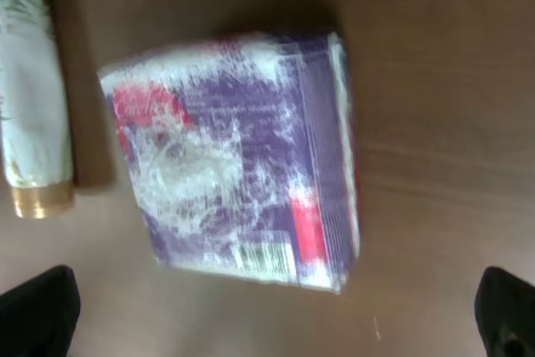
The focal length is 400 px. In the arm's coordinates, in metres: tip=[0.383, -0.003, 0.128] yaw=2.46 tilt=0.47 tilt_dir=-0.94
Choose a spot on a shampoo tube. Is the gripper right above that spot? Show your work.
Shampoo tube: pixel (30, 89)
Spot straight below the gripper: (386, 140)
Error right in the image ≈ -0.257 m
Error up in the image ≈ 0.012 m
Image right, in the arm's axes = (cos(yaw), sin(yaw)) = (cos(2.46), sin(2.46)) = (-0.777, 0.630)
Image up, in the arm's axes = (-sin(yaw), cos(yaw)) = (-0.630, -0.777)
Move = error right × image right + error up × image up = -0.257 × (-0.777, 0.630) + 0.012 × (-0.630, -0.777) = (0.192, -0.171) m
New position = tip + move = (0.383, -0.003) + (0.192, -0.171) = (0.575, -0.174) m
Length of the move = √(0.192² + (-0.171)²) = 0.257 m
Lined up (within 0.02 m)? 0.257 ≥ 0.02, so no
